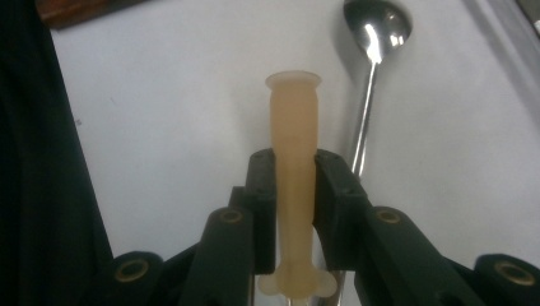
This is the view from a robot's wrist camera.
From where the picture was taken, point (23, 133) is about 18.3 cm away.
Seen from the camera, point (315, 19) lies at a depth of 15.2 cm.
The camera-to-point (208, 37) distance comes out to 14.8 cm.
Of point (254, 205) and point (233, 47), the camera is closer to point (254, 205).
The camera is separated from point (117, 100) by 14.1 cm.
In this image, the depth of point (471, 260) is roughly 13.0 cm.
